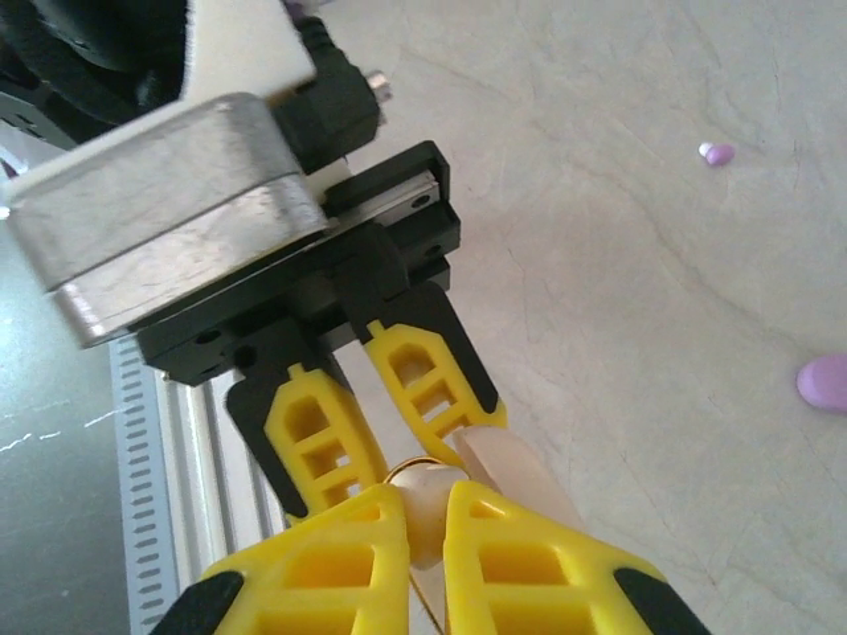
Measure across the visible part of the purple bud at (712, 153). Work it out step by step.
Real size: about 2.7 cm
Endpoints: (699, 152), (731, 156)
Size in the image = sqrt((731 - 699)^2 + (156 - 152)^2) = 32 px
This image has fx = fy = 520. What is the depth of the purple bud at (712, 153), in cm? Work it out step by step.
Depth = focal length * real size / size in the image = 520 * 2.7 / 32 = 43.9 cm
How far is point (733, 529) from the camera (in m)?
0.362
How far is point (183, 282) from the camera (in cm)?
7.5
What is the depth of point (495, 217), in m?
0.458
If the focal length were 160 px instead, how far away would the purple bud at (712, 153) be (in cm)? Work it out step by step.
Depth = focal length * real size / size in the image = 160 * 2.7 / 32 = 13.5 cm
